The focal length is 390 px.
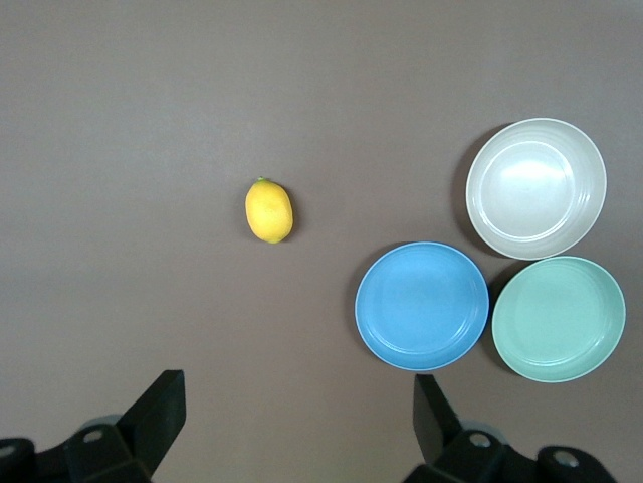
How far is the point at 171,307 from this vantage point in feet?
1.97

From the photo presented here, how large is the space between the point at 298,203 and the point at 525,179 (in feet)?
1.08

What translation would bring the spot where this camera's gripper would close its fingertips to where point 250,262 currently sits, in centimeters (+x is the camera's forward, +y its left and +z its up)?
(42.4, 10.1, 3.8)

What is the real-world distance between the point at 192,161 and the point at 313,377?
37.9 centimetres

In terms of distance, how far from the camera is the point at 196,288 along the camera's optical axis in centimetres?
59.6

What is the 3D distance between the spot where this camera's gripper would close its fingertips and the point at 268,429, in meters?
0.53

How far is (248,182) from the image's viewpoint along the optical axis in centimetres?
56.9

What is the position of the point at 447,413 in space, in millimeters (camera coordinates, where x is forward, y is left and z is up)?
(121, -38, -52)

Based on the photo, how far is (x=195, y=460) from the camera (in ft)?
2.11

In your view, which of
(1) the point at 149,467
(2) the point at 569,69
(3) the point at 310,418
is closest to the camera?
(1) the point at 149,467

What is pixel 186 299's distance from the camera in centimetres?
59.9

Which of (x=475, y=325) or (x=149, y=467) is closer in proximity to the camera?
(x=149, y=467)

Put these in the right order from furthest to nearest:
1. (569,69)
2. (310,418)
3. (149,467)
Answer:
(310,418) → (569,69) → (149,467)

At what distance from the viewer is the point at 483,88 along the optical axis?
1.787 feet

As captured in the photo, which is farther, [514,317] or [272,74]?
[514,317]

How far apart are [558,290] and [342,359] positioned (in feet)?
1.13

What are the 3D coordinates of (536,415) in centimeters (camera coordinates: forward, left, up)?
(62.5, -34.2, -27.4)

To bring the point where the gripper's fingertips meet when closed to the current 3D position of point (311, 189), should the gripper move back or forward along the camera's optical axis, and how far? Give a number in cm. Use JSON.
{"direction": "forward", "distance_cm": 40.6}

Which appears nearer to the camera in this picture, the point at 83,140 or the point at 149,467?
the point at 149,467

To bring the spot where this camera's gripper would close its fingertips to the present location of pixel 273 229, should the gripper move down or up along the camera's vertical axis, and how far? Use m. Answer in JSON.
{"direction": "up", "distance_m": 0.083}

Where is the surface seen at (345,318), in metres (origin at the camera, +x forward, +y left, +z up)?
(0.602, -0.031, -0.112)

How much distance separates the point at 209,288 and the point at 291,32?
387 millimetres

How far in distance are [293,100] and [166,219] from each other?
257 millimetres

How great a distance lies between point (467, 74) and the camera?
542mm

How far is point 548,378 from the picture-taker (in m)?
0.60

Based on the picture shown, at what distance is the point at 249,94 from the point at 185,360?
41.8cm

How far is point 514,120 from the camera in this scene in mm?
551
